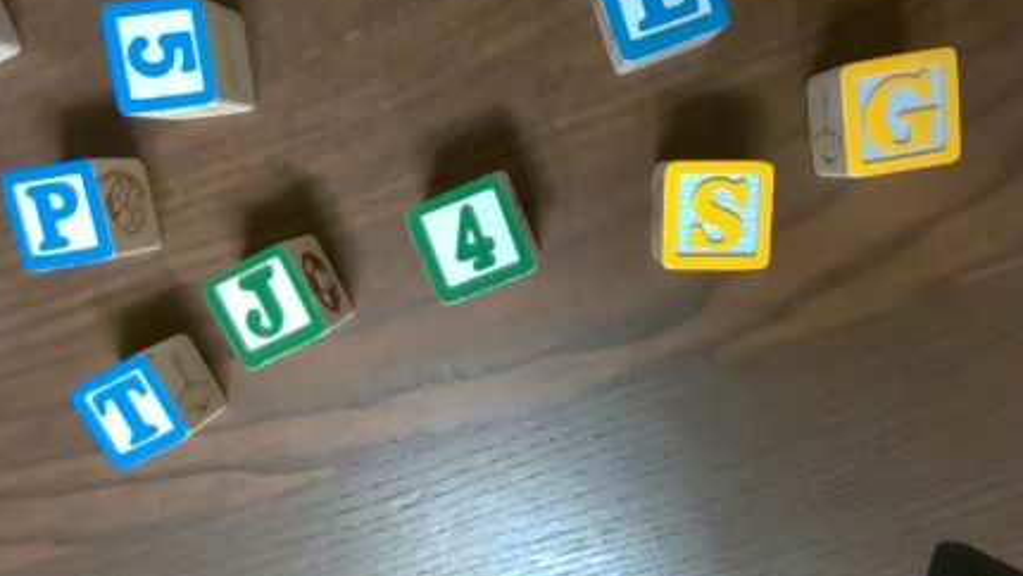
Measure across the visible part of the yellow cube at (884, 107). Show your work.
True span: about 3.0 cm
Edge pixels: (877, 61), (895, 171)
Span in the image = sqrt((895 - 877)^2 + (171 - 61)^2) = 111 px
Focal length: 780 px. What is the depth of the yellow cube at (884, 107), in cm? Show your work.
Distance = focal length * true span / span in the image = 780 * 3.0 / 111 = 21.1 cm
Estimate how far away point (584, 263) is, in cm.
25.1
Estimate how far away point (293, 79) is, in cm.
24.4
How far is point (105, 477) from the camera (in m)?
0.28
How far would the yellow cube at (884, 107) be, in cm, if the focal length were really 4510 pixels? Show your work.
Distance = focal length * true span / span in the image = 4510 * 3.0 / 111 = 121.9 cm
